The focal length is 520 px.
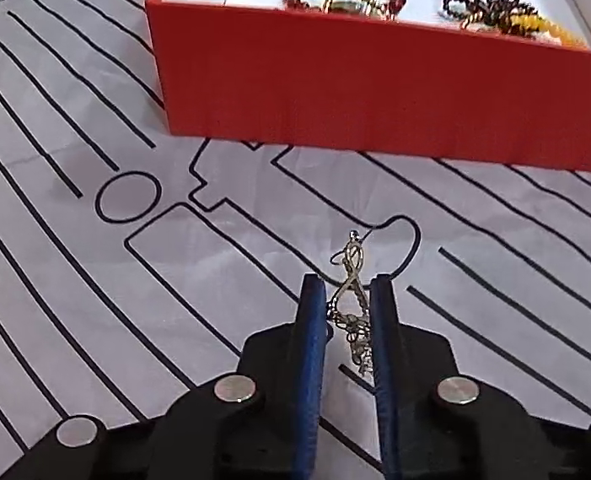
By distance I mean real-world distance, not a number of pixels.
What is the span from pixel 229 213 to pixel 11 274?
3.42 inches

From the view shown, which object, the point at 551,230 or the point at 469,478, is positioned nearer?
the point at 469,478

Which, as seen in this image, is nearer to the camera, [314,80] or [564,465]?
[564,465]

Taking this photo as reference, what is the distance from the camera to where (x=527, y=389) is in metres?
0.156

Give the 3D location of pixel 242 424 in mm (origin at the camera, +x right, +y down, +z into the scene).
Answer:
(-9, 30, 81)

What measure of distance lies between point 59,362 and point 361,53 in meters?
0.145

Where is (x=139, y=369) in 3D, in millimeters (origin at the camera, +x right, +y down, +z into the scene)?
(-50, 42, 159)

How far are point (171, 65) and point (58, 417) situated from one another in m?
0.128

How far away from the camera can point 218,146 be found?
0.207m

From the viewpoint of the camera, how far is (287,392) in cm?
8.5

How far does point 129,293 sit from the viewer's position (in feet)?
0.563

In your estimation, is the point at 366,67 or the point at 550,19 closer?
the point at 366,67

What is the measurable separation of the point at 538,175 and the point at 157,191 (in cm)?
15.6

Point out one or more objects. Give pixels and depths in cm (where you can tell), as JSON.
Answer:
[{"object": "thin silver earring", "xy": [351, 294]}, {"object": "red box", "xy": [431, 105], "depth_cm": 18.0}]

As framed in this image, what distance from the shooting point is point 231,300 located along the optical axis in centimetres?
17.2

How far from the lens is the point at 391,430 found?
7.8cm

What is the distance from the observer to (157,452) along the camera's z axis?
0.071 m

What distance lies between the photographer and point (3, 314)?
16.4cm
